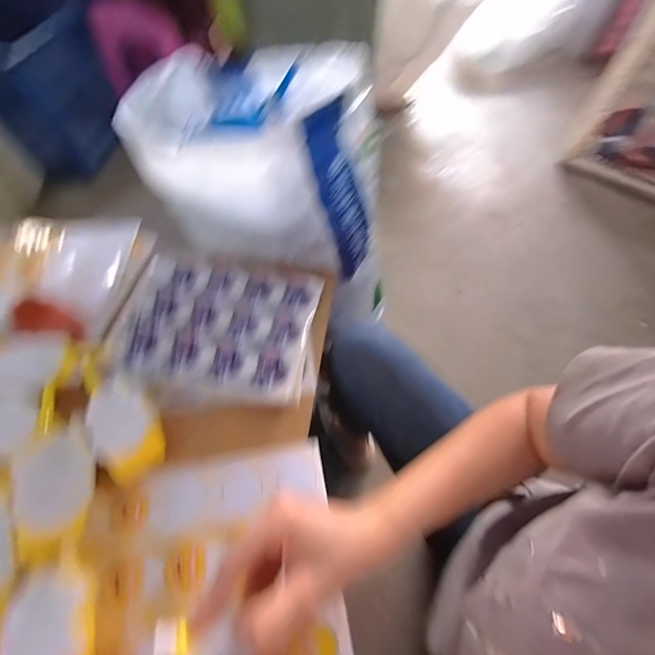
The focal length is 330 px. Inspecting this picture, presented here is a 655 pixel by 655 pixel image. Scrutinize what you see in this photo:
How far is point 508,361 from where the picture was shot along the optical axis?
0.965 m

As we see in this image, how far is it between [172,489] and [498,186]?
4.727 feet

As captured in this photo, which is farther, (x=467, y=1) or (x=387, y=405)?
(x=467, y=1)

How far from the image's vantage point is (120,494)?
0.352 meters

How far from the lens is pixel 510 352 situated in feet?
3.176

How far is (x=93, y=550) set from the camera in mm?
327

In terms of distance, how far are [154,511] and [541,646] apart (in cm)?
35.0

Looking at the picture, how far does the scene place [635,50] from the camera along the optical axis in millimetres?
1229

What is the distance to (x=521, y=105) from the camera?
149.3 centimetres

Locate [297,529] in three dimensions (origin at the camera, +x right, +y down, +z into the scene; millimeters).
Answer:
(-20, 136, 221)

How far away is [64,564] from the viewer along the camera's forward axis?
1.030 ft

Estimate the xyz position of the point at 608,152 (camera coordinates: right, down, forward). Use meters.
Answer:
(1.171, -0.728, 1.365)

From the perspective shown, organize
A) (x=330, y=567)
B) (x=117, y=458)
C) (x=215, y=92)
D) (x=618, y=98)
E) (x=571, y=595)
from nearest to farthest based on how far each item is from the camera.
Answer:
(x=571, y=595) < (x=330, y=567) < (x=117, y=458) < (x=215, y=92) < (x=618, y=98)

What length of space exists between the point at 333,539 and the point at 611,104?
1.979 m

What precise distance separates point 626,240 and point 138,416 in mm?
1601

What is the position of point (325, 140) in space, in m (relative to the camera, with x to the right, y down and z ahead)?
(-0.002, -0.219, 0.384)

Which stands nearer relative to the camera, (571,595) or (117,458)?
(571,595)

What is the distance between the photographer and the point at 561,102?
143.7 centimetres

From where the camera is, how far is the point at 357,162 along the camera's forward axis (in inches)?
17.41

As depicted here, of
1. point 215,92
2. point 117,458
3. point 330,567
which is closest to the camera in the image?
point 330,567

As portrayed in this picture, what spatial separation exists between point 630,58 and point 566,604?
190.9 centimetres

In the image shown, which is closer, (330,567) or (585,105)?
(330,567)

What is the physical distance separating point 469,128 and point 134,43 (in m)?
1.442
